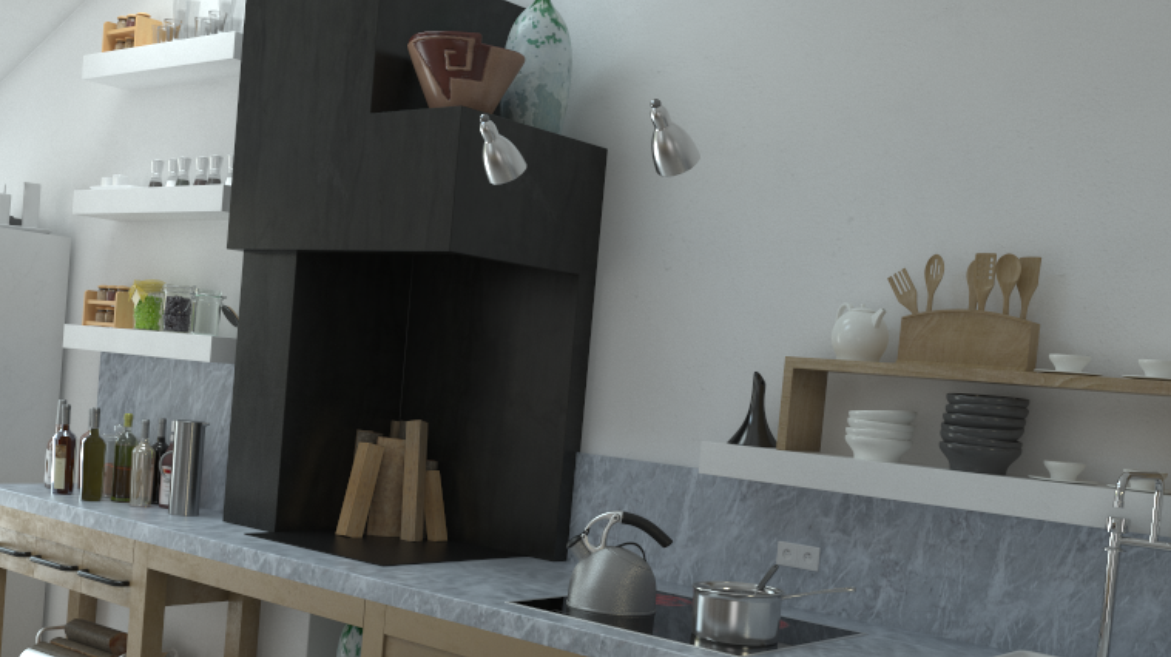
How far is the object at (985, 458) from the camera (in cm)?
356.9
